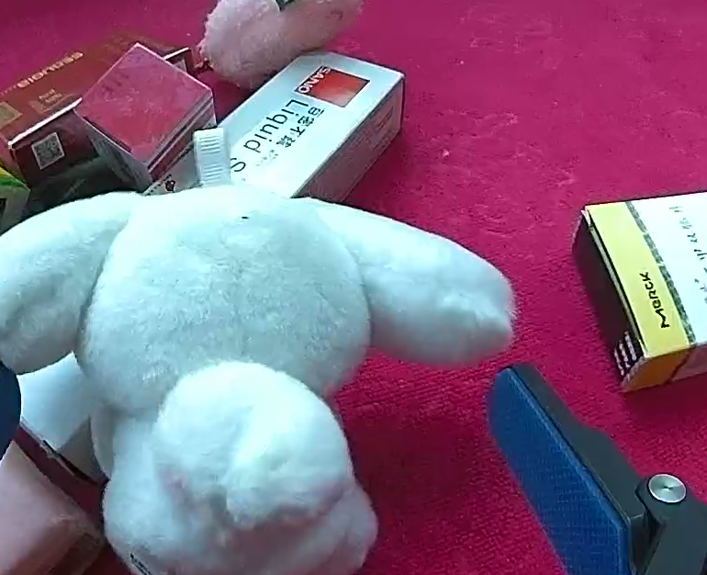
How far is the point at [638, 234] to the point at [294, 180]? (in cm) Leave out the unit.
10.9
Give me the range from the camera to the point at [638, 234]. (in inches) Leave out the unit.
6.3
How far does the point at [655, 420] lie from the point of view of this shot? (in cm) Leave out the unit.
15.0
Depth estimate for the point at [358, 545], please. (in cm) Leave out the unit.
11.2
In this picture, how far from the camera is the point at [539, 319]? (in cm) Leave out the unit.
17.1
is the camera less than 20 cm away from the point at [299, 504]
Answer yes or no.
yes
